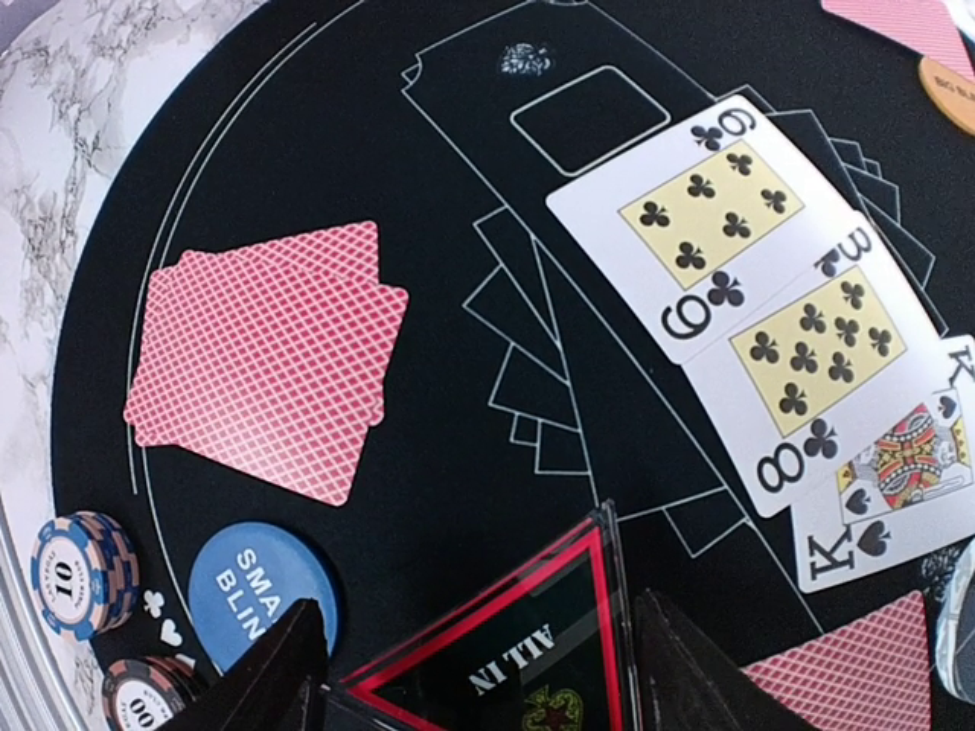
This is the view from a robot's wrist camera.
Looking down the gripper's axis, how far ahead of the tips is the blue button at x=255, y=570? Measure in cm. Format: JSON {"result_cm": 2.9}
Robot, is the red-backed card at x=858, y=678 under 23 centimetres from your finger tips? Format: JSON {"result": true}
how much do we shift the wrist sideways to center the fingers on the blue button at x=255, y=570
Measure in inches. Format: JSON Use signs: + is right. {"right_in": -2.4}
